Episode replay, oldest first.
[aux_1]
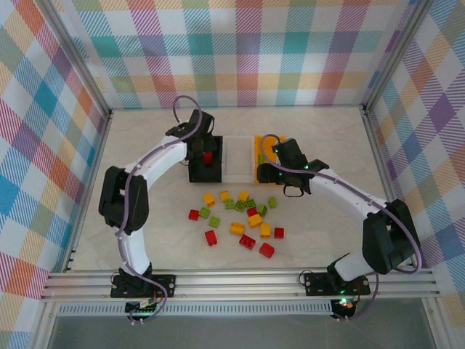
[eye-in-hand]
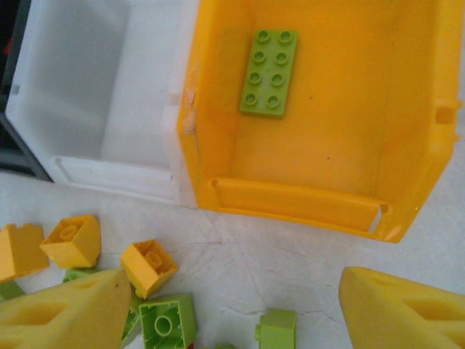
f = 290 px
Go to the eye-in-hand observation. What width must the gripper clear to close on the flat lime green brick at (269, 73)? About 3.1cm
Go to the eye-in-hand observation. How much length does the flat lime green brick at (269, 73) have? About 6.3cm
